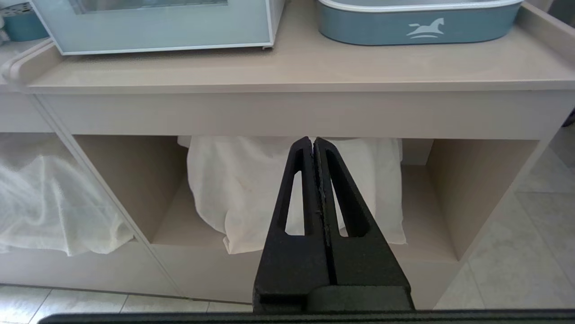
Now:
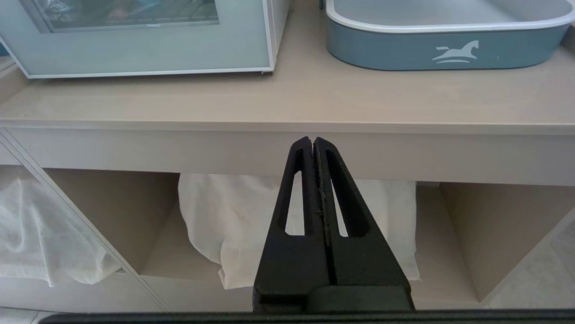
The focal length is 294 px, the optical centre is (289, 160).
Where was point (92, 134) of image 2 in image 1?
[119, 100]
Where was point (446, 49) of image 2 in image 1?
[417, 26]
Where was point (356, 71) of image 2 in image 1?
[343, 46]
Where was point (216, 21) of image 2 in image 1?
[225, 3]
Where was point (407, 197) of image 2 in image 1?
[392, 165]
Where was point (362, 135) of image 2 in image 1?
[347, 95]
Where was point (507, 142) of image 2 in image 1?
[466, 99]
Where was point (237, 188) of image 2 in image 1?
[241, 158]
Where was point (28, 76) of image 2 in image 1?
[62, 53]
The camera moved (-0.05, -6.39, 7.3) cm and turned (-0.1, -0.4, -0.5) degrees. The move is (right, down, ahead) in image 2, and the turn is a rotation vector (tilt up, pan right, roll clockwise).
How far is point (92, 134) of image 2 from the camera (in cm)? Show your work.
Match in image 1: (119, 100)
Lens distortion: small
Corrected for the turn = (119, 100) rotated by (0.1, 0.4, 0.5) degrees = (122, 98)
Parallax in y = 98 − 134 = -36 px
Pixels from centre = 98 − 160 = -62 px
Depth = (focal length × move down − pixels from centre × move ahead) / parallax = (294 × (-6.39) − (-62) × 7.3) / (-36) = (-1878.66 − (-452.6)) / (-36) = -1426.06 / (-36) = 39.6 cm
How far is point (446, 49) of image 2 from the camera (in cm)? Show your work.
Match in image 1: (417, 26)
Lens distortion: small
Corrected for the turn = (417, 26) rotated by (0.1, 0.4, 0.5) degrees = (421, 26)
Parallax in x = 421 − 446 = -25 px
Pixels from centre = 421 − 289 = 132 px
Depth = (focal length × move right − pixels from centre × move ahead) / parallax = (294 × (-0.05) − 132 × 7.3) / (-25) = (-14.7 − 963.6) / (-25) = -978.3 / (-25) = 39.1 cm
